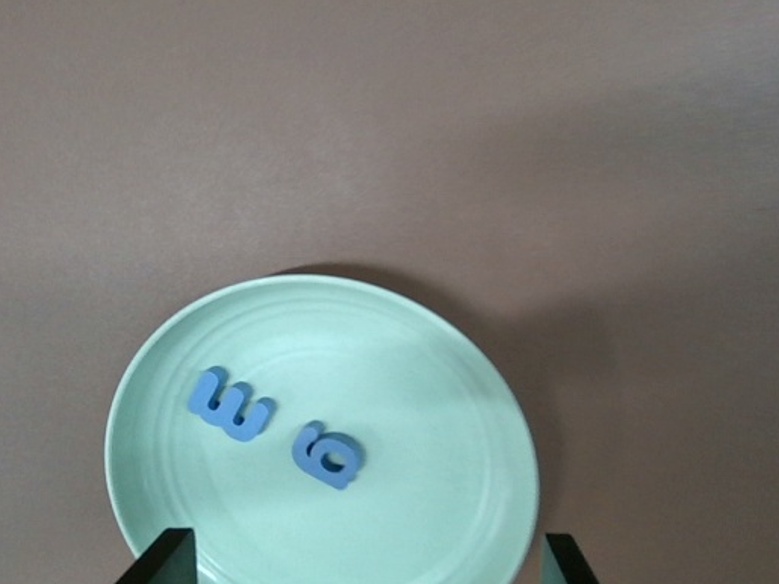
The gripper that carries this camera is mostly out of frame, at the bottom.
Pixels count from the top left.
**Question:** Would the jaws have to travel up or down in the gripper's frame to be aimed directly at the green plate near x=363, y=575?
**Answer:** It's down in the gripper's frame.

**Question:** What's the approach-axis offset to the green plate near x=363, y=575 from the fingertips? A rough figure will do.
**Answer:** Looks like 5 inches.

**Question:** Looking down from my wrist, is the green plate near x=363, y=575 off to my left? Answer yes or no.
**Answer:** Yes.

